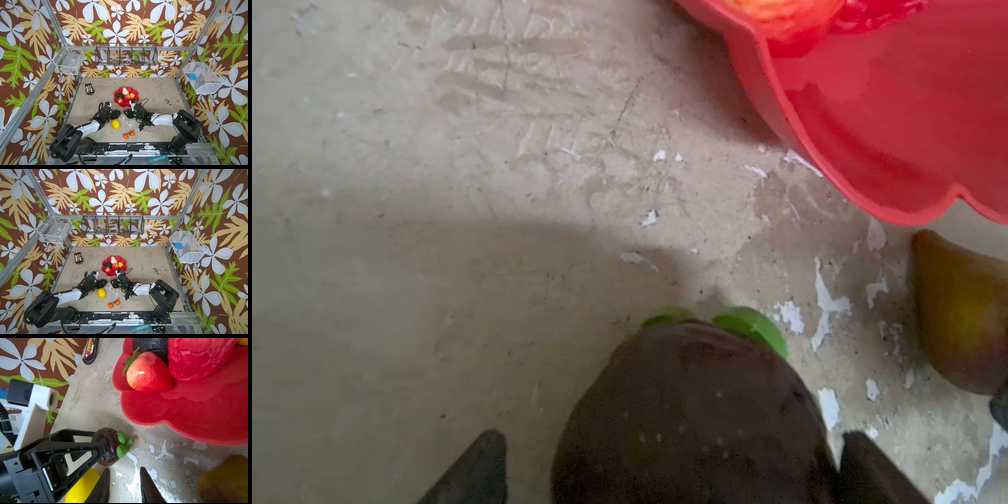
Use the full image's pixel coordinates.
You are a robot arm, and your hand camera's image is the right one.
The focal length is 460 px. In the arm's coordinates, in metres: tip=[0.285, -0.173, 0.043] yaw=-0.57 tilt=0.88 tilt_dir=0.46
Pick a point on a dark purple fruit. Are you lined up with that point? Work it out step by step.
Dark purple fruit: at (694, 471)
Spot straight below the gripper: (667, 466)
Error right in the image ~ -0.004 m
Error up in the image ~ 0.003 m
Image right, in the arm's axes = (cos(yaw), sin(yaw)) = (cos(-0.57), sin(-0.57)) = (0.842, -0.540)
Image up, in the arm's axes = (-sin(yaw), cos(yaw)) = (0.540, 0.842)
Move = error right * image right + error up * image up = -0.004 * (0.842, -0.540) + 0.003 * (0.540, 0.842) = (-0.002, 0.005) m
Target = tip + move = (0.285, -0.173) + (-0.002, 0.005) = (0.283, -0.168) m
Distance to move = sqrt((-0.002)**2 + 0.005**2) = 0.005 m
Lined up (within 0.02 m)? 0.005 < 0.02, so yes
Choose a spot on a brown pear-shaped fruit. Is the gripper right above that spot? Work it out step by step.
Brown pear-shaped fruit: at (979, 320)
Spot straight below the gripper: (667, 466)
Error right in the image ~ 0.141 m
Error up in the image ~ 0.029 m
Image right, in the arm's axes = (cos(yaw), sin(yaw)) = (cos(-0.57), sin(-0.57)) = (0.842, -0.540)
Image up, in the arm's axes = (-sin(yaw), cos(yaw)) = (0.540, 0.842)
Move = error right * image right + error up * image up = 0.141 * (0.842, -0.540) + 0.029 * (0.540, 0.842) = (0.134, -0.052) m
Target = tip + move = (0.285, -0.173) + (0.134, -0.052) = (0.419, -0.225) m
Distance to move = sqrt(0.134**2 + (-0.052)**2) = 0.144 m
Lined up (within 0.02 m)? 0.144 >= 0.02, so no
